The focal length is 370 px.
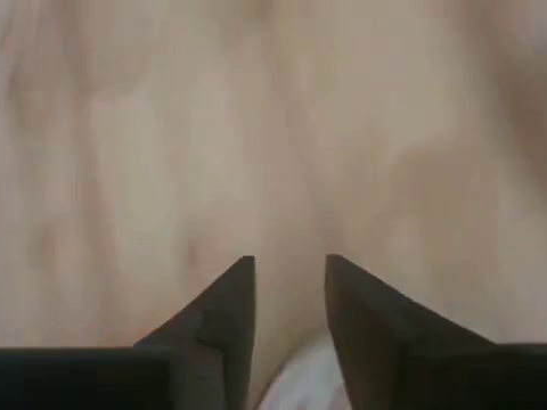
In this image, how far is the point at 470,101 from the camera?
23.3 centimetres

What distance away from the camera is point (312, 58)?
23.8cm

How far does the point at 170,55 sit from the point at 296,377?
0.712 ft

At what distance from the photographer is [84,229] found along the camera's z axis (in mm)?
230

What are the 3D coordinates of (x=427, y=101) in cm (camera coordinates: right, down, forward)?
(9.5, -6.4, 23.4)

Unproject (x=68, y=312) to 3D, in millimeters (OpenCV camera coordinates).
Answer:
(-128, 67, 225)

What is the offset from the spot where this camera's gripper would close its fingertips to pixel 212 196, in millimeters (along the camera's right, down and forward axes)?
(-44, -25, 121)

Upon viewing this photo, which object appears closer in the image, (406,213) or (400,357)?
(400,357)

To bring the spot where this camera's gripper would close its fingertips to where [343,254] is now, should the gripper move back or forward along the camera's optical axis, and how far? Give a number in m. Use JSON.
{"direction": "forward", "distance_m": 0.116}

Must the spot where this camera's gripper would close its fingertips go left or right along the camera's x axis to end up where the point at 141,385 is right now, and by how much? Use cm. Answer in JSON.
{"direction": "left", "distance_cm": 1.9}

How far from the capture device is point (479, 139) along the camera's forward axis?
0.757 ft

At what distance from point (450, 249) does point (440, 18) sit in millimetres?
146

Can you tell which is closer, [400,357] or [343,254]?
[400,357]

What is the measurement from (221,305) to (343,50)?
0.21 m

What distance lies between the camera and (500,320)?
0.22 metres

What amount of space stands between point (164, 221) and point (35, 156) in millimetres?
97

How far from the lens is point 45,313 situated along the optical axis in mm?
225

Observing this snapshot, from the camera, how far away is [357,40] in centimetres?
23.9

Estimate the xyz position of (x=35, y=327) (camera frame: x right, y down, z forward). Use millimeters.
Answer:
(-150, 77, 224)

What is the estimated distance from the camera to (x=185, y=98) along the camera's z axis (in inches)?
9.32

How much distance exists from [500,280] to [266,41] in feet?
0.67

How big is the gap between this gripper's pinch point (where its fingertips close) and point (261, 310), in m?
0.12

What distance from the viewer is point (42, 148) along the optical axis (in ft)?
0.77

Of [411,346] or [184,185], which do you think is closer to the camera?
[411,346]

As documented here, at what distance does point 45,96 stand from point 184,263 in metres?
0.15
